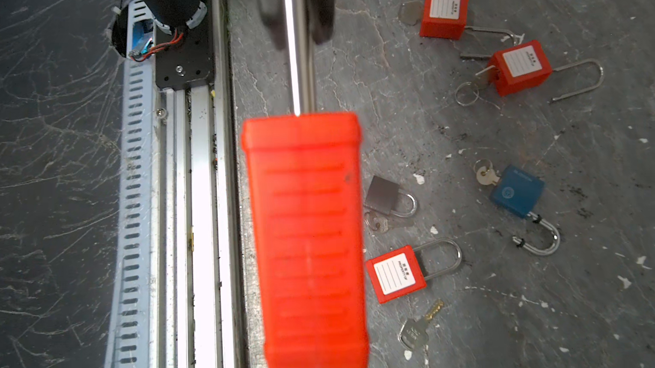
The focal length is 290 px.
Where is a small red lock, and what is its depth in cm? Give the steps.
Location: (446, 5)
Edge pixels: (422, 13), (466, 17)
Span in pixels = √((466 - 422)² + (17 - 13)²) = 44 px
Physical span ≈ 4.6 cm
Depth = focal length × physical span / span in pixels = 290 × 4.6 / 44 = 30.3 cm
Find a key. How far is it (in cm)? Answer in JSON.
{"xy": [412, 335], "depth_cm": 26.6}
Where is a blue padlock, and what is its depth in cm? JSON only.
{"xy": [518, 191], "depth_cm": 27.1}
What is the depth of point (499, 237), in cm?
27.8
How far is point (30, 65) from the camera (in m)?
0.39
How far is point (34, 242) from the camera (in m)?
0.33
